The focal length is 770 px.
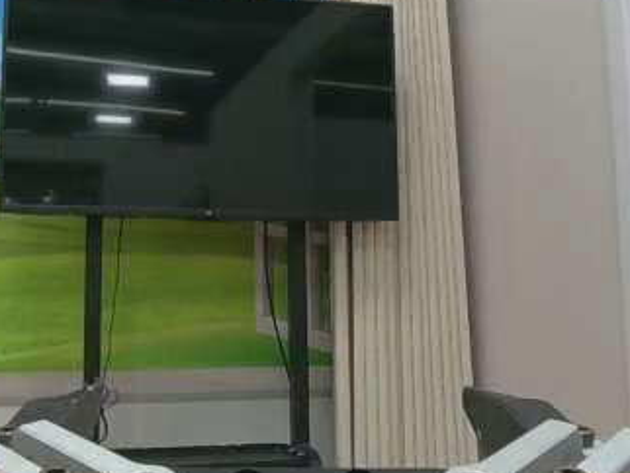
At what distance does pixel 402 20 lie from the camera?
2096 millimetres

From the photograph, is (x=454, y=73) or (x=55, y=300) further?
(x=454, y=73)

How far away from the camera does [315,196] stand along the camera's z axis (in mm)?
1873

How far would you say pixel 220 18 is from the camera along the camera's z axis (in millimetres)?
1836

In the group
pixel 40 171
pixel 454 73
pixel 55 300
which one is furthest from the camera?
pixel 454 73

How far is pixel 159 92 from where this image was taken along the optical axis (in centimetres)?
177.8

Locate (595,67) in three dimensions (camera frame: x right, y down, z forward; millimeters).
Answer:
(569, -346, 1608)

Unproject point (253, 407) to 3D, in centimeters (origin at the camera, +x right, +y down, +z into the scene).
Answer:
(-16.5, 45.1, 201.4)

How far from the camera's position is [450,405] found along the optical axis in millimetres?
1995

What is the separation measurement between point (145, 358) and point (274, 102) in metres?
0.733

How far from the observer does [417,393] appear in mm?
1983

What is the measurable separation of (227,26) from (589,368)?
1.121 m

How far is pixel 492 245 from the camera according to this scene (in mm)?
1991

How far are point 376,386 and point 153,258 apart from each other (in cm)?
65.9

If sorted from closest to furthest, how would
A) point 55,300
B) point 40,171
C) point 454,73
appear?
point 40,171
point 55,300
point 454,73

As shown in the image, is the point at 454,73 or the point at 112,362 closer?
the point at 112,362

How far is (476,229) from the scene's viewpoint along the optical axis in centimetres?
206.4

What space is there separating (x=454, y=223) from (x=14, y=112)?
114.0 centimetres

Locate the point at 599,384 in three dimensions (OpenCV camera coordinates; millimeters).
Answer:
(569, 297, 1594)

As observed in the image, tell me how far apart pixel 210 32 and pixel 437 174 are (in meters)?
0.703

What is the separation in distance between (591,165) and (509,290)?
41.4 centimetres

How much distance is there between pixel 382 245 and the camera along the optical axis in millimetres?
2006

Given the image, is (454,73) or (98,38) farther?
(454,73)
